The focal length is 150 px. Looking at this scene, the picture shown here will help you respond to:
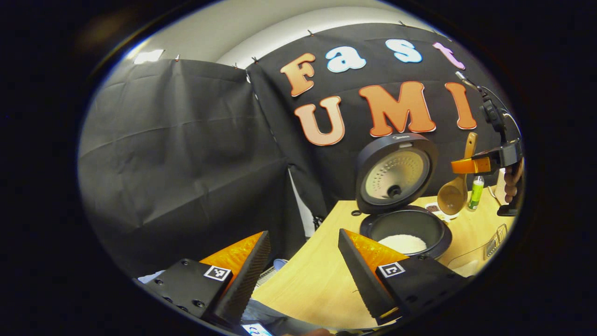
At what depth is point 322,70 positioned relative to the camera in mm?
687

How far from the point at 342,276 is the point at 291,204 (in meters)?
0.896

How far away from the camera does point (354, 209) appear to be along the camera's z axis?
0.755 m

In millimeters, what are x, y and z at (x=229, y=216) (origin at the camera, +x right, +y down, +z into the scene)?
(-344, 255, 655)

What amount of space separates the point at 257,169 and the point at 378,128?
73.2 cm

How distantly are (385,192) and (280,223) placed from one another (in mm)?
887

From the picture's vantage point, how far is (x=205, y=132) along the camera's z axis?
2.043 feet

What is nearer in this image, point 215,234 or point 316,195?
point 215,234

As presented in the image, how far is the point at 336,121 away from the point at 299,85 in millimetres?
368

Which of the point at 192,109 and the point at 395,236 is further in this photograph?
the point at 192,109

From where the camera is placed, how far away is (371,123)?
2.145 feet

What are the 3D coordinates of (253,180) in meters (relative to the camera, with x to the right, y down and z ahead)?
(-0.260, 0.060, 0.833)

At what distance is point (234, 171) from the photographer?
74.5 centimetres

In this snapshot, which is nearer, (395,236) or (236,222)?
(395,236)

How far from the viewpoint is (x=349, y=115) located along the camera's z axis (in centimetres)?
71.0

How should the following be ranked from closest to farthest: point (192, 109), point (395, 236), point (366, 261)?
point (366, 261) → point (395, 236) → point (192, 109)

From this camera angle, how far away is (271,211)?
0.973 meters

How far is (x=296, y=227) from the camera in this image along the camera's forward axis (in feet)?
4.142

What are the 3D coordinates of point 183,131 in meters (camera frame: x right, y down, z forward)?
(-0.528, -0.211, 0.516)

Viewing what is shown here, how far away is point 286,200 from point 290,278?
2.561ft

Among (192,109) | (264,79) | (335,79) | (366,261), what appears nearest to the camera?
(366,261)

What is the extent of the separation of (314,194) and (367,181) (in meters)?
0.876

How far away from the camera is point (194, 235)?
477 millimetres
